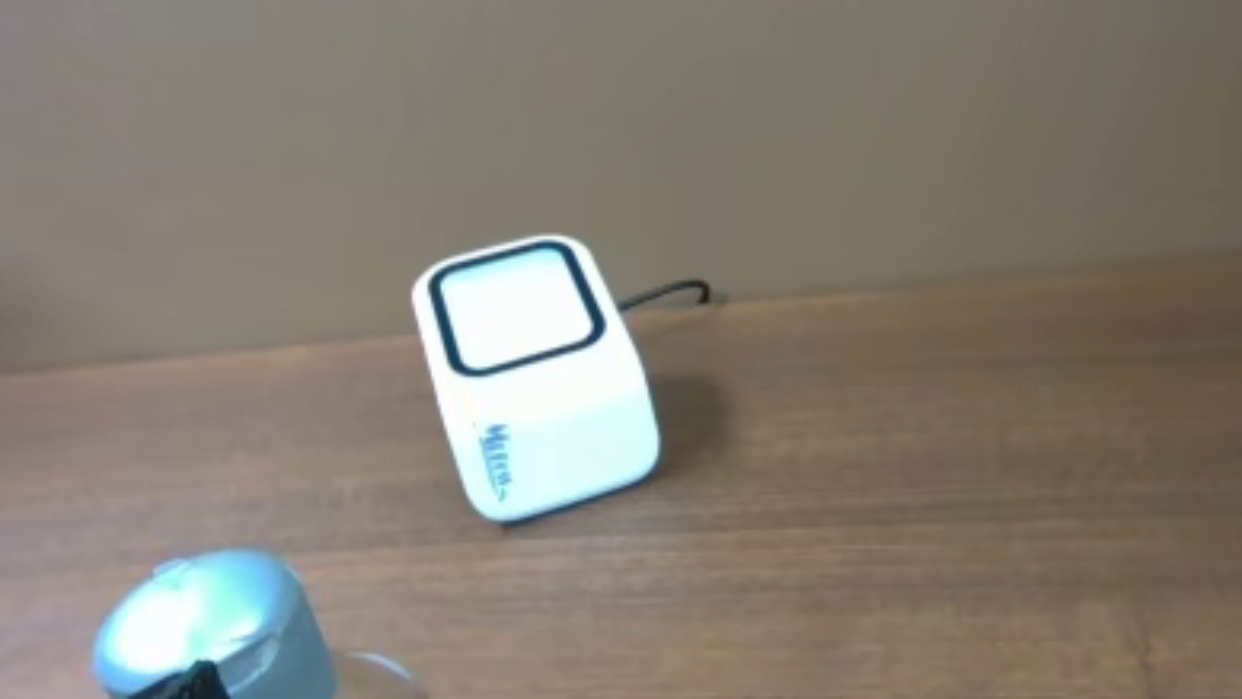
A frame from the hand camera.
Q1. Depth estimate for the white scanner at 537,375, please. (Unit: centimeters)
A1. I'd estimate 45.1 centimeters.

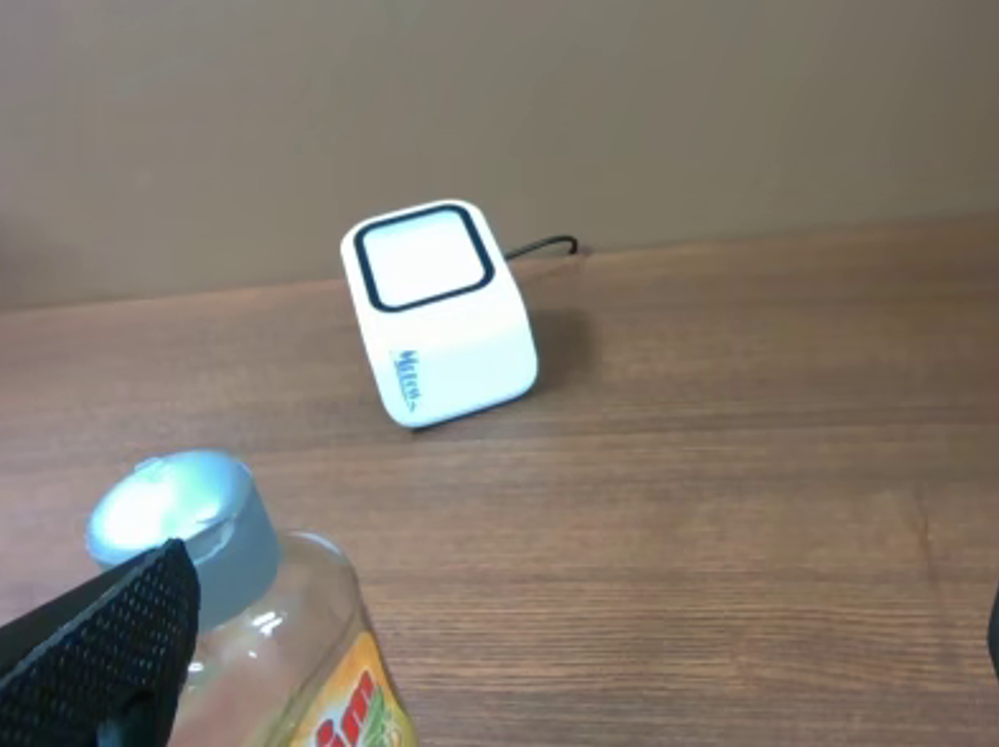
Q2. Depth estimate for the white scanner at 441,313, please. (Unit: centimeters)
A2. I'd estimate 45.1 centimeters.

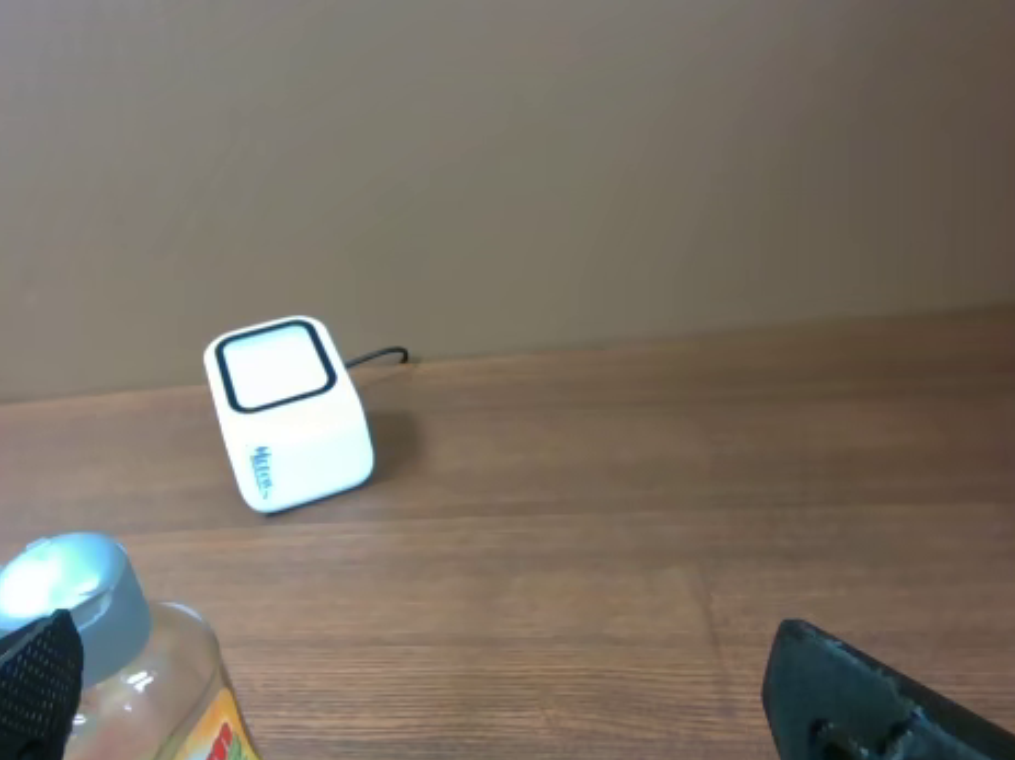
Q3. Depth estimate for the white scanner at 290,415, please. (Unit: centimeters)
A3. I'd estimate 45.1 centimeters.

